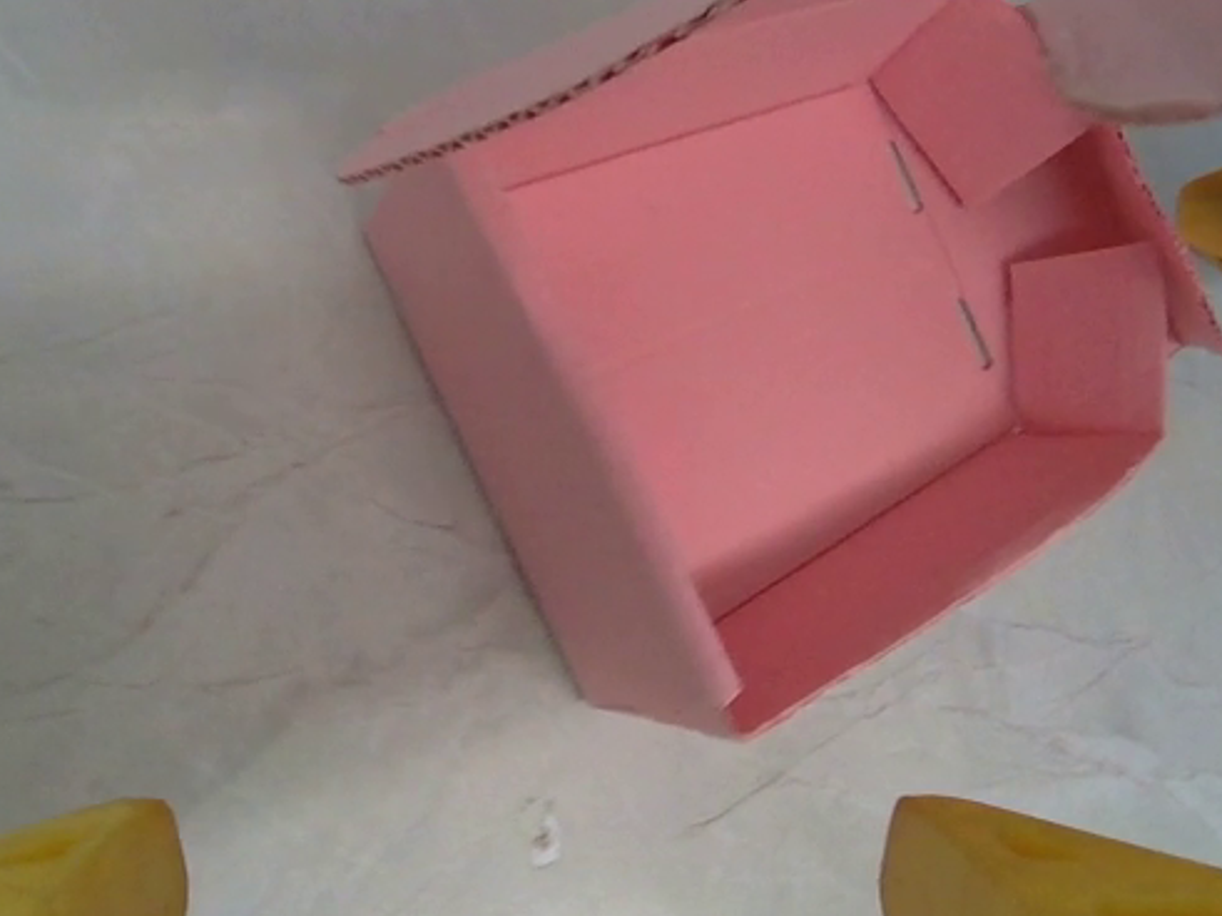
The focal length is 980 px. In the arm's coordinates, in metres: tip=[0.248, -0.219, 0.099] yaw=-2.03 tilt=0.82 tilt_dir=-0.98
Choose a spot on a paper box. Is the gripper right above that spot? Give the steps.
Paper box: pixel (795, 312)
Where the gripper would land: (301, 796)
Offset right in the image ≈ 0.109 m
Offset up in the image ≈ 0.105 m
Image right, in the arm's axes = (cos(yaw), sin(yaw)) = (cos(-2.03), sin(-2.03)) = (-0.443, -0.896)
Image up, in the arm's axes = (-sin(yaw), cos(yaw)) = (0.896, -0.443)
Move = offset right * image right + offset up * image up = 0.109 * (-0.443, -0.896) + 0.105 * (0.896, -0.443) = (0.046, -0.144) m
New position = tip + move = (0.248, -0.219) + (0.046, -0.144) = (0.294, -0.363) m
Length of the move = sqrt(0.046^2 + (-0.144)^2) = 0.151 m
Lined up (within 0.02 m)? 0.151 >= 0.02, so no
